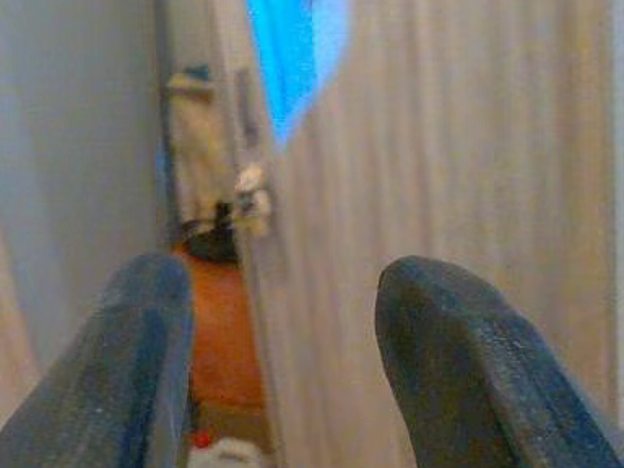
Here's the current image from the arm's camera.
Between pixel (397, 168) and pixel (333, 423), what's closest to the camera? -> Pixel (397, 168)
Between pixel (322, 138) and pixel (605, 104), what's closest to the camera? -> Pixel (605, 104)
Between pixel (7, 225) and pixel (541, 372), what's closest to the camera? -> Pixel (541, 372)
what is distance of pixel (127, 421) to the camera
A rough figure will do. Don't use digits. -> Sixty millimetres
